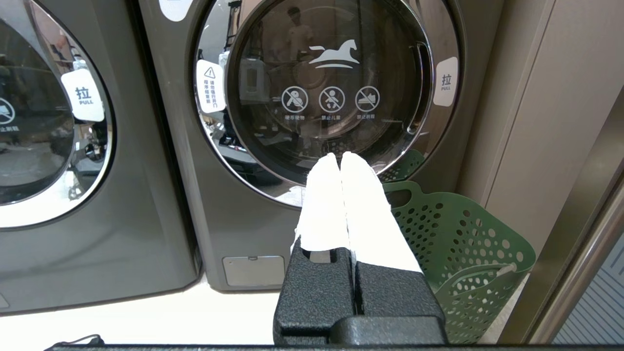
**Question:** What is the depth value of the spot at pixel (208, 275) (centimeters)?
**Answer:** 86.7 cm

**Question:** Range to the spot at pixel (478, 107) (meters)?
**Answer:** 0.734 m

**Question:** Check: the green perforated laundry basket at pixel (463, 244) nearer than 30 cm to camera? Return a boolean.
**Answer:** false

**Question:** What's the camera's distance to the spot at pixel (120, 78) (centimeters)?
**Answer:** 60.2 cm

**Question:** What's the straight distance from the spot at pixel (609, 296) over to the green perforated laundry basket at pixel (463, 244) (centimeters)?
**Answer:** 36.9 cm

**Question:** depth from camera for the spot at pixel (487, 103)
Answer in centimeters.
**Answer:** 71.9 cm

